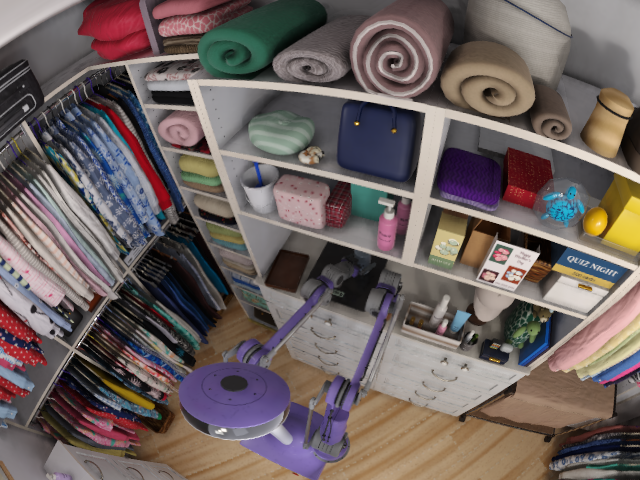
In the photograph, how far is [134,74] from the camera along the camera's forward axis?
104.0 centimetres

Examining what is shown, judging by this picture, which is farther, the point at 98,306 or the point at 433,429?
the point at 433,429

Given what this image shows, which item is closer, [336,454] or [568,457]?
[336,454]

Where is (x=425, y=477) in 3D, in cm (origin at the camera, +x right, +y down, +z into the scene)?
(70.8, 159.4, 175.6)

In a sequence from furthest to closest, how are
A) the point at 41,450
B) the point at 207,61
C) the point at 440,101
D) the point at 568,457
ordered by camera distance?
the point at 568,457 > the point at 41,450 > the point at 207,61 > the point at 440,101

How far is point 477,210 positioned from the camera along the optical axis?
709 millimetres

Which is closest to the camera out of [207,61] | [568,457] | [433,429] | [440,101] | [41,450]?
[440,101]

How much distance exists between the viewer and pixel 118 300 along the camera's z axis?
1864 mm

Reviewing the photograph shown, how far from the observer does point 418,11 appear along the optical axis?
1.699ft

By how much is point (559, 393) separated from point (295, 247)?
62.96 inches

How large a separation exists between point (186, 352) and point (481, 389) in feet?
6.06

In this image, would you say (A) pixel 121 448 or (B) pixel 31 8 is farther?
(A) pixel 121 448

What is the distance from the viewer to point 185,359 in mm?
2061

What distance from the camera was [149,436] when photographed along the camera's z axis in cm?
202.1

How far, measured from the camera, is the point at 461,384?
1.44m

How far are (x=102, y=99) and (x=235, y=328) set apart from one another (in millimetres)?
1979

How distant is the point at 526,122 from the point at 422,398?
1.70m

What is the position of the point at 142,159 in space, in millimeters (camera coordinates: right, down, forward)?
(-831, -377, 1374)

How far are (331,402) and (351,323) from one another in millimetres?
502

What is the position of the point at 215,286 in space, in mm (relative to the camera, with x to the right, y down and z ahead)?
(-802, 357, 2448)

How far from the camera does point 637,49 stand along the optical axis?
1.690 ft

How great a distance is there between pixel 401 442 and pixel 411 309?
4.164ft

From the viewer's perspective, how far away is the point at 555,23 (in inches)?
18.49
